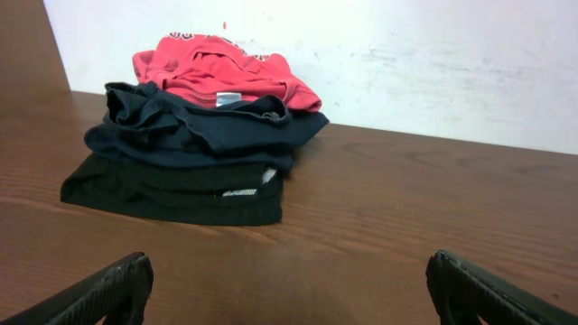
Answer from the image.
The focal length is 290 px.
the cloth @ <197, 66> lateral offset	left: 0.133 metres
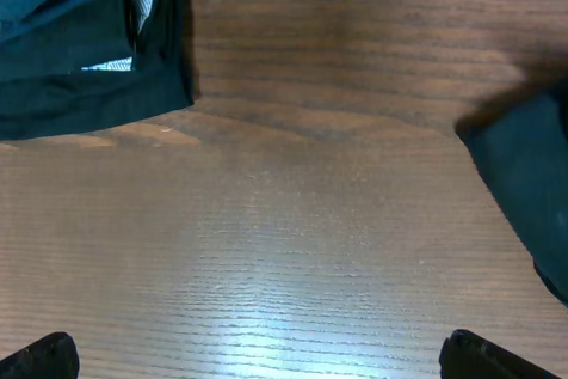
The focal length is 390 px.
the cloth @ <25, 89> lateral offset	left: 0.157 metres
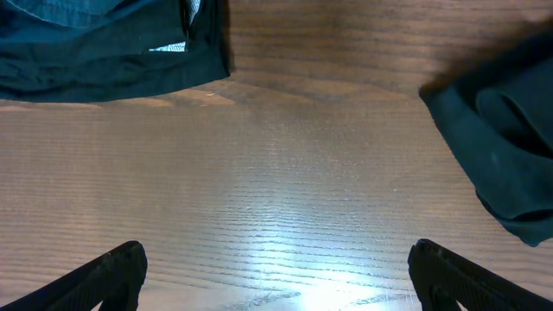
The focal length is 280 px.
the cloth @ <110, 65> lateral offset	left: 0.155 metres
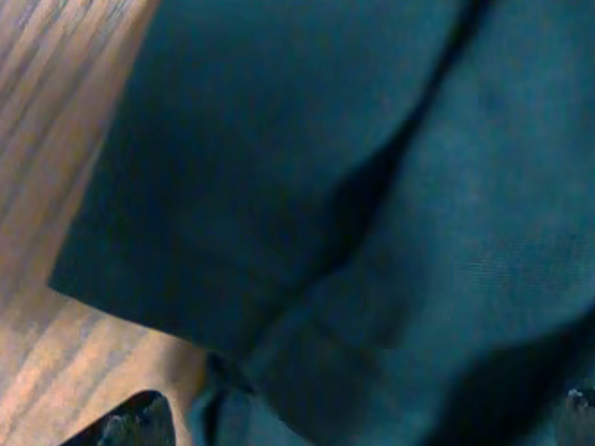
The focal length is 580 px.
the cloth @ <520, 117> lateral offset	right: 0.038 metres
